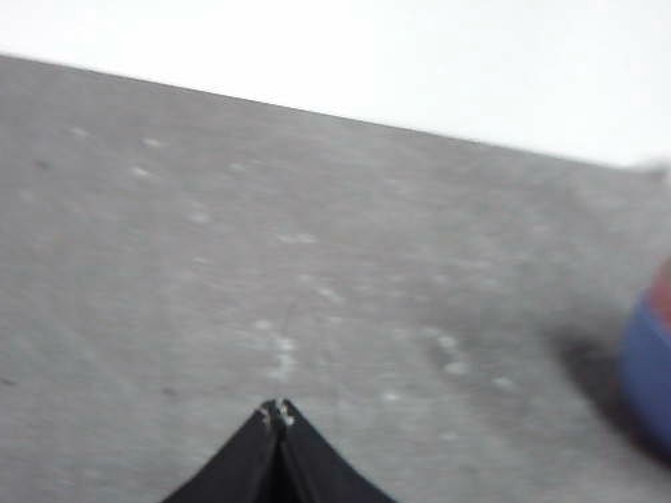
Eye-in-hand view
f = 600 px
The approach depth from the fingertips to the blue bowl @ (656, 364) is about 7.8 inches.
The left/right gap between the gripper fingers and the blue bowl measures 8.5 inches right.
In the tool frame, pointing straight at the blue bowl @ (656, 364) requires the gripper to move down.
